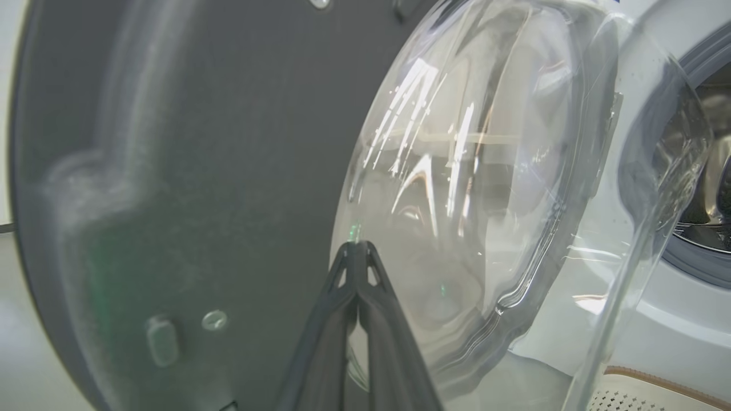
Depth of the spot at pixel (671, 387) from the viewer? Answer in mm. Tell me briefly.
That's 366 millimeters.
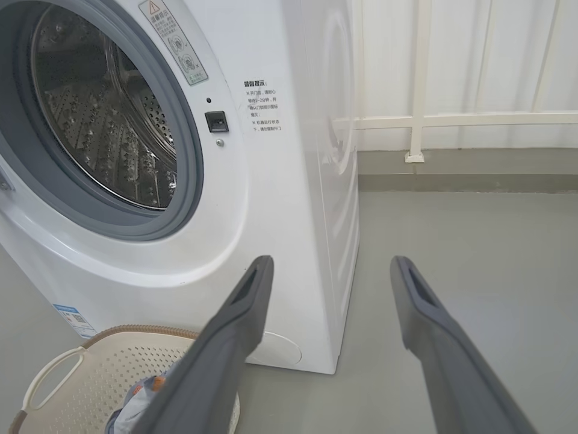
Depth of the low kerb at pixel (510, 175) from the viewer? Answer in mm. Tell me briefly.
That's 896 millimeters.
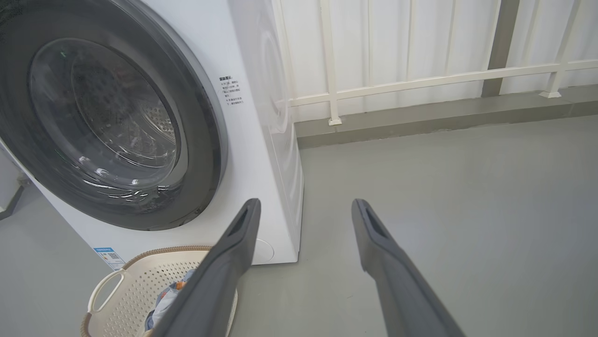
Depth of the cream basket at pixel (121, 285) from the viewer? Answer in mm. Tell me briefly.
That's 517 millimeters.
